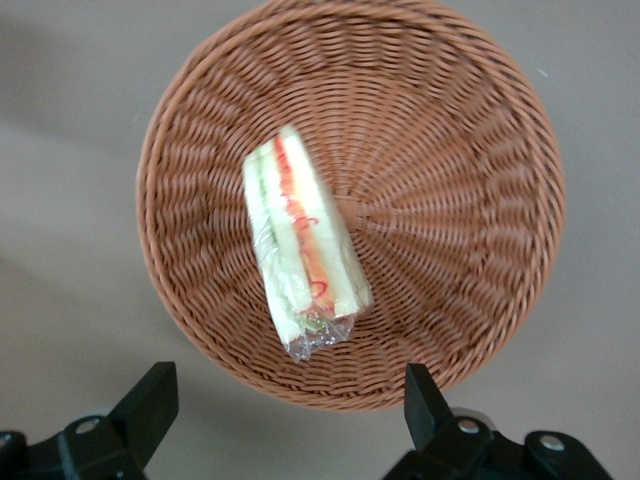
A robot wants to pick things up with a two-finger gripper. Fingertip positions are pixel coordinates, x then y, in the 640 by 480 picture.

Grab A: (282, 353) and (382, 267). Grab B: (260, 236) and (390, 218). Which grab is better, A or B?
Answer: A

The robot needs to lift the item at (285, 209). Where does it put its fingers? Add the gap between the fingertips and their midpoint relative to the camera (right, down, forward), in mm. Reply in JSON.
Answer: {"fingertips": [[256, 296], [367, 262]], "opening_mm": 70, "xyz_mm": [-7, 20, 231]}

